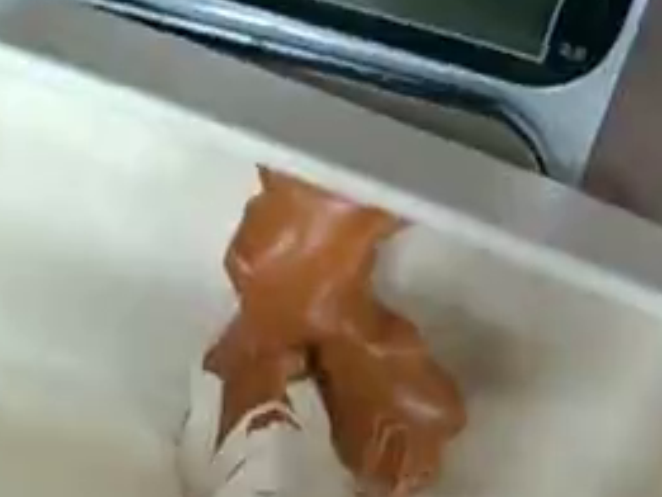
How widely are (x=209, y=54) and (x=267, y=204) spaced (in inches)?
1.31

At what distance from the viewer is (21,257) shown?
245mm

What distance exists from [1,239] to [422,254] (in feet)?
0.340

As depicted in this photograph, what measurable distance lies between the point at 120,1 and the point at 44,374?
0.311 feet

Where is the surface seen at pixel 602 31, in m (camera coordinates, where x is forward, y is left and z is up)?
(0.213, -0.060, 0.048)

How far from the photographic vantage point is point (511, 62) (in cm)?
22.0

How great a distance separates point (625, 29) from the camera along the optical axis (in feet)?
0.696

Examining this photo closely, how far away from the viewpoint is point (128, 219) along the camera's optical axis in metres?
0.240

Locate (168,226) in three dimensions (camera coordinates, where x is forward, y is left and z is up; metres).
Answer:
(0.240, 0.039, 0.005)

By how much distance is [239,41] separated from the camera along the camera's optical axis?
0.227 m

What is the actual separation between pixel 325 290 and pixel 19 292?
0.088 metres

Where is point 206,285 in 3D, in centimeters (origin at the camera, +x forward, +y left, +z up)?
(24.4, 3.0, -0.9)

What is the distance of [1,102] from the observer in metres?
0.229

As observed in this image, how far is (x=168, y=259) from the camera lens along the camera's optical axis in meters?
0.243

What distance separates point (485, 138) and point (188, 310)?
0.084 m

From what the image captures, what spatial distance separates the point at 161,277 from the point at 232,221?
0.94 inches

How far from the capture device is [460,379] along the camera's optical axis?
9.26 inches

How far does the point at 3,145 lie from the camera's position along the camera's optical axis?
9.23 inches
